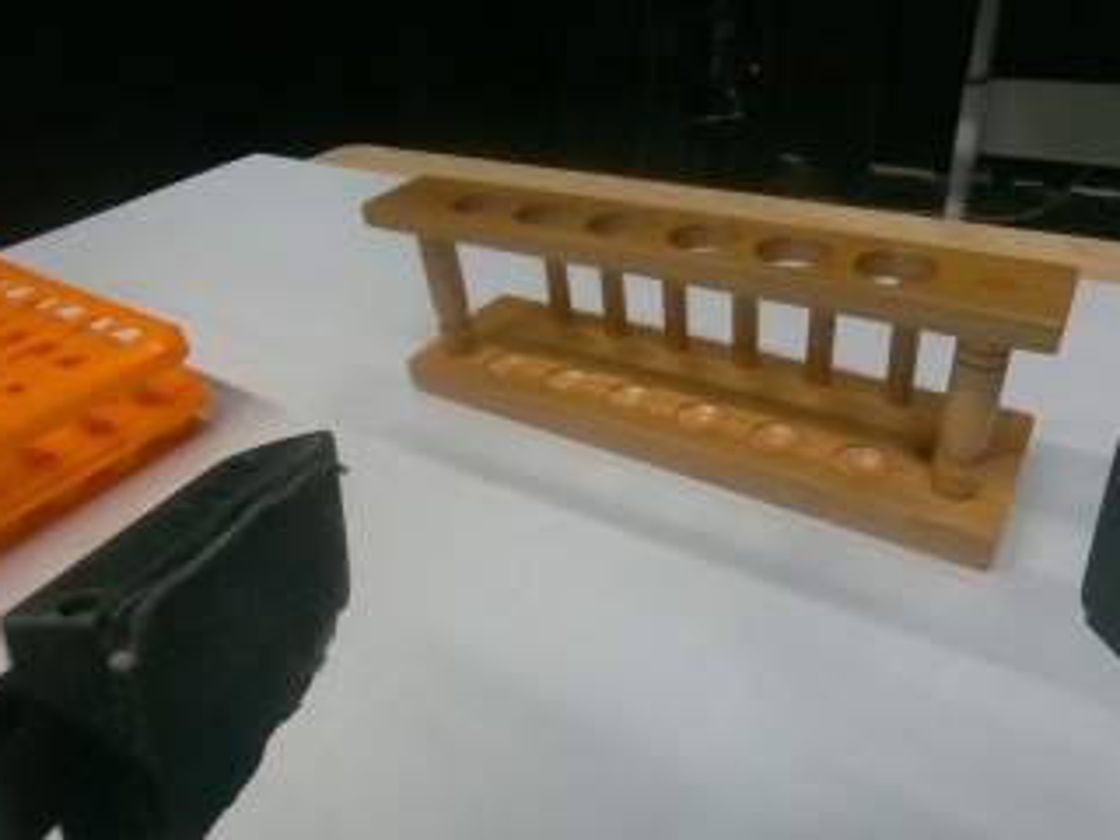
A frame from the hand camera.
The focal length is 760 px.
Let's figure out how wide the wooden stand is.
About 88 mm across.
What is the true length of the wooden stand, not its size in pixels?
It's about 230 mm long.
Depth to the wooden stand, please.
It's about 252 mm away.
